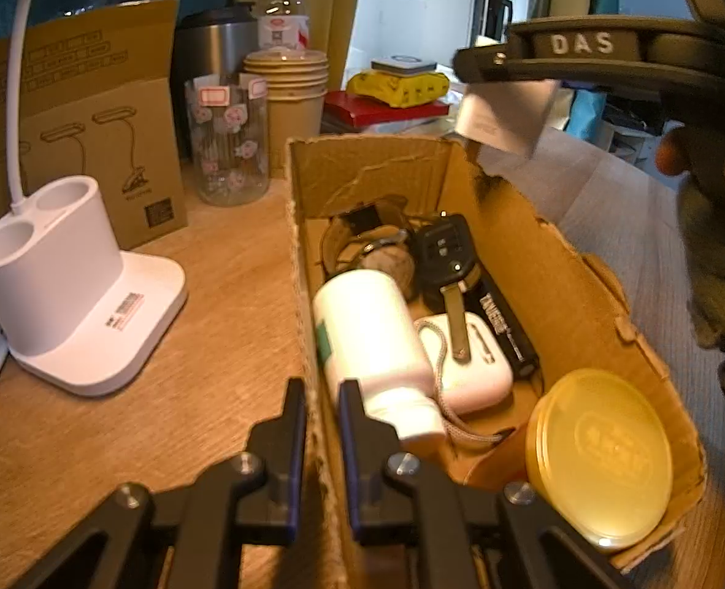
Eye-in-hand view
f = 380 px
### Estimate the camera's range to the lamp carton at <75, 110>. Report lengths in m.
0.155 meters.

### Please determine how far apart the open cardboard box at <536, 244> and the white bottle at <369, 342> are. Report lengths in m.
0.108 meters.

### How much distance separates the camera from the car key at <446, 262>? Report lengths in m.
0.195 meters.

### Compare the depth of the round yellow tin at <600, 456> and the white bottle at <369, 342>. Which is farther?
The white bottle.

